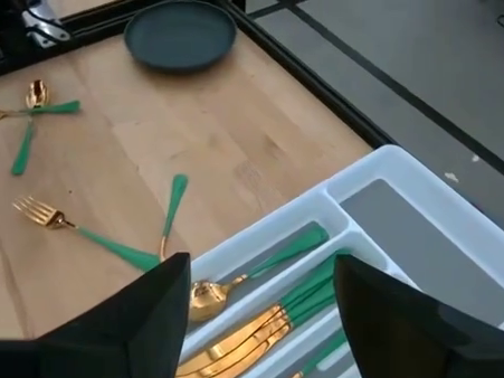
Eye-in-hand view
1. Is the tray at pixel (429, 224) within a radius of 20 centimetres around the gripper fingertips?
no
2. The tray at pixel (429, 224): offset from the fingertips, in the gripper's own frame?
right by 23.7 centimetres / down by 12.6 centimetres / forward by 31.2 centimetres
